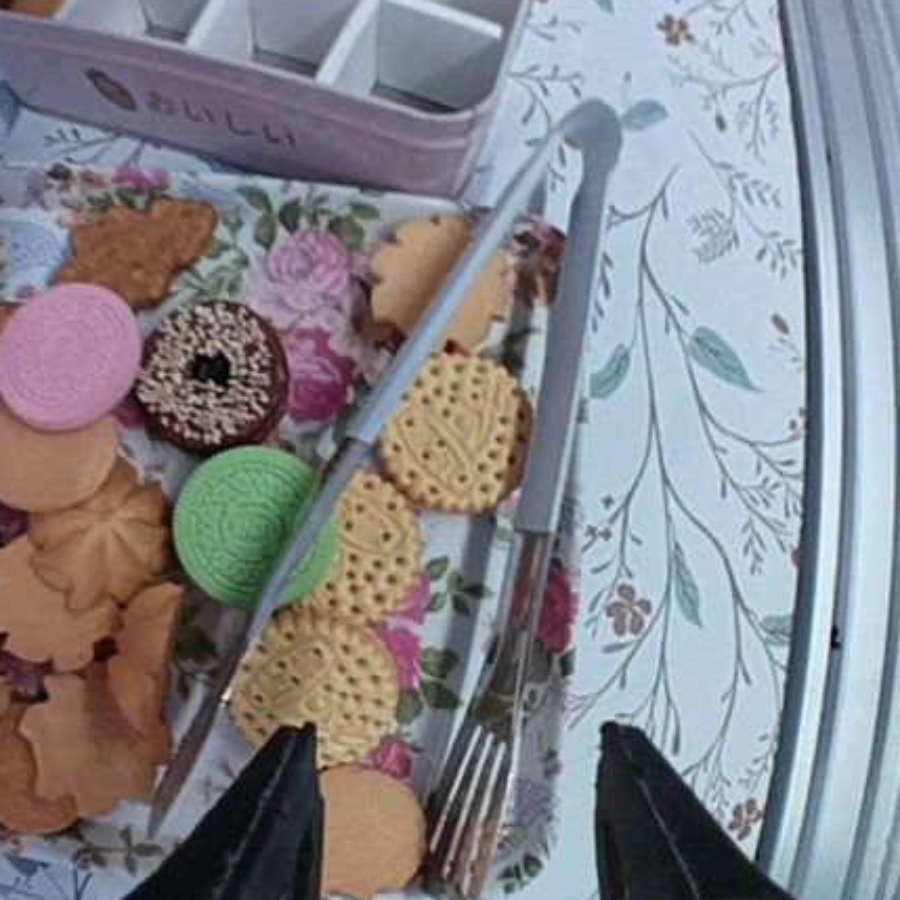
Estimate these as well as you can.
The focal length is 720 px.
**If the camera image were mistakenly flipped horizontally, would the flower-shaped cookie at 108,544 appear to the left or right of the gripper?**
Right.

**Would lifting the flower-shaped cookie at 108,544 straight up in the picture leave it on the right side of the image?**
No.

